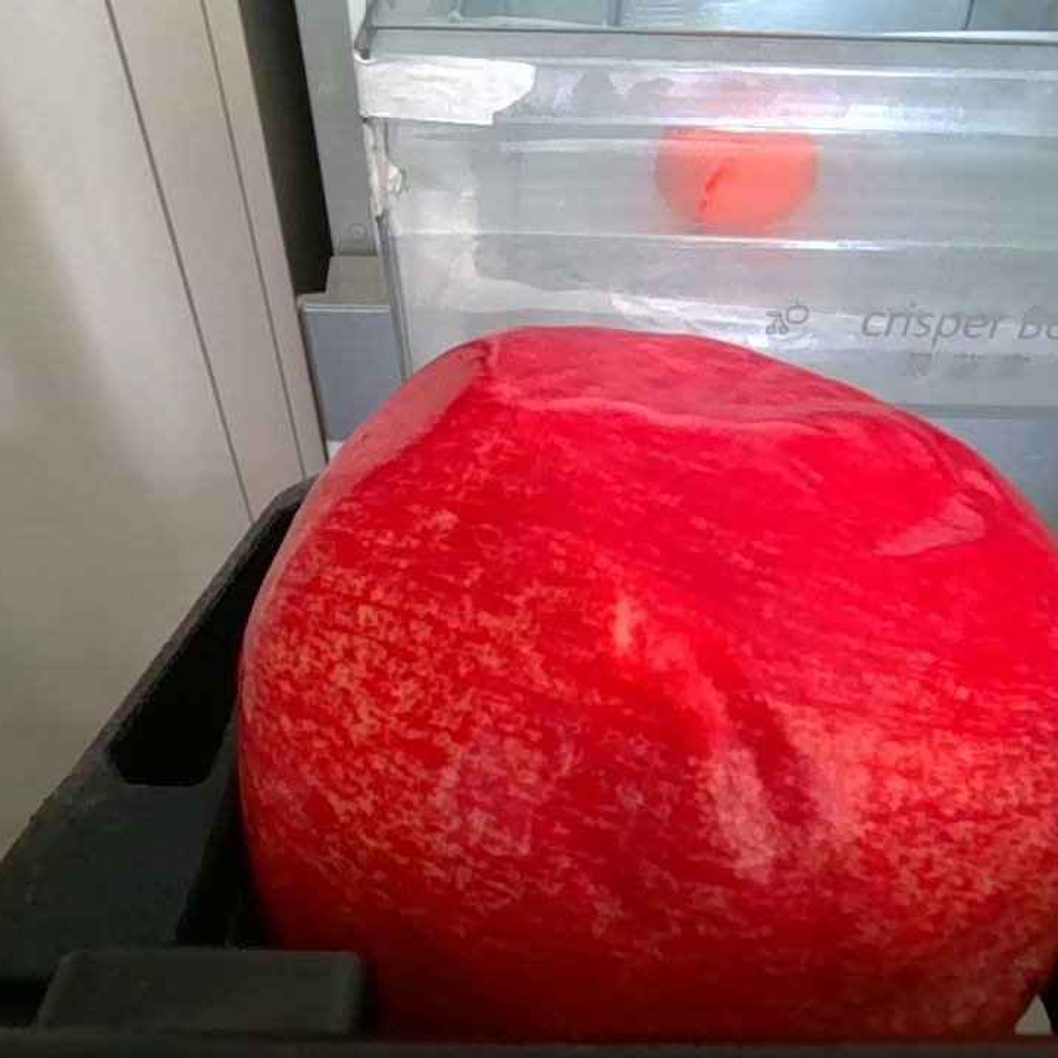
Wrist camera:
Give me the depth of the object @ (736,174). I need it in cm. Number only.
32.6
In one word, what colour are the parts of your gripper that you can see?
Black
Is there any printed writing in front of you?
Yes, there is.
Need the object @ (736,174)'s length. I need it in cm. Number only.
5.4
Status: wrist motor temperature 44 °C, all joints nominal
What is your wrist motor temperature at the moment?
44 °C
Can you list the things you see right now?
A large red fruit-like object, a clear crisper drawer, a round orange-red thing, and black gripper parts
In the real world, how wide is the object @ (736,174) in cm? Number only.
3.3
